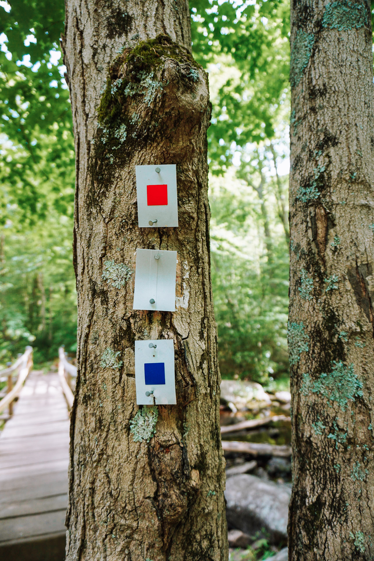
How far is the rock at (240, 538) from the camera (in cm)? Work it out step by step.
Edge pixels: (227, 539), (253, 539)
True size ≈ 32.7 cm
Size in pixels = 253 - 227 = 26 px
Focal length ≈ 310 px
Distance = focal length × true size / size in pixels = 310 × 32.7 / 26 = 389.9 cm
